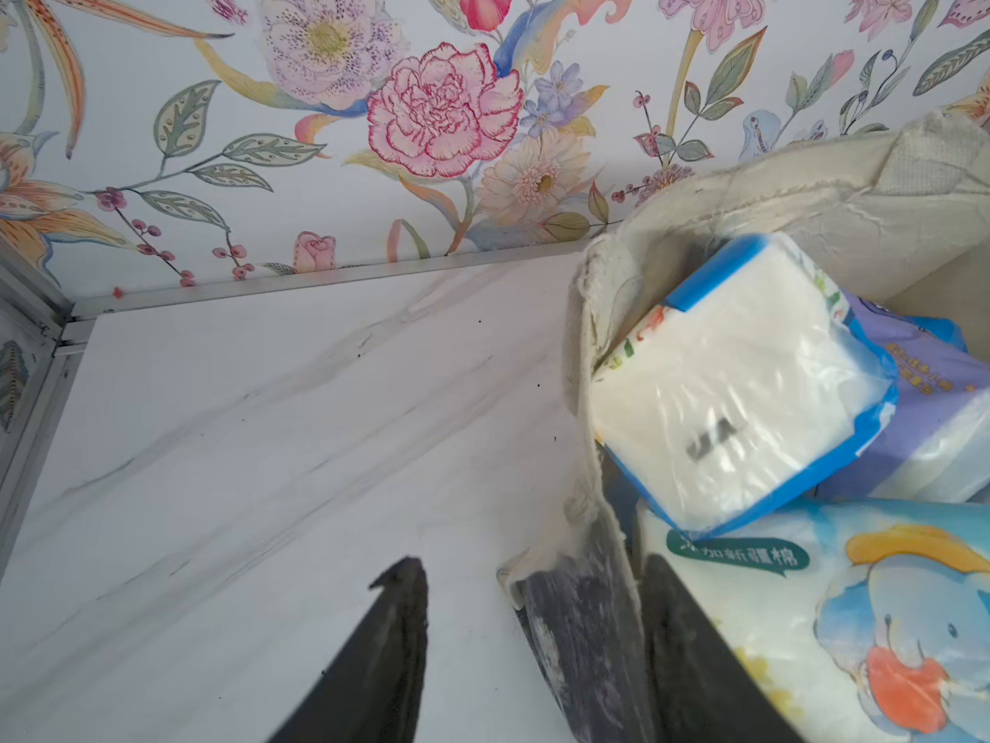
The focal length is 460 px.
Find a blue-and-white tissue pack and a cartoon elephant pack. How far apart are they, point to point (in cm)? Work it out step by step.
Blue-and-white tissue pack: pixel (742, 396), depth ≈ 14.4 cm
Cartoon elephant pack: pixel (953, 651), depth ≈ 13.2 cm
Offset in the image plane ≈ 8.7 cm
Depth offset = 14.4 - 13.2 = 1.2 cm
Total distance = √(offset in the image plane² + depth offset²) = √(8.7² + 1.2²) = 8.8 cm
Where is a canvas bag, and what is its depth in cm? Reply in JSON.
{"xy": [889, 201], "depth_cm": 20.3}
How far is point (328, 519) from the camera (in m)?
0.389
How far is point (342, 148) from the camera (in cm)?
46.4
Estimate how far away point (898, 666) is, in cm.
13.3
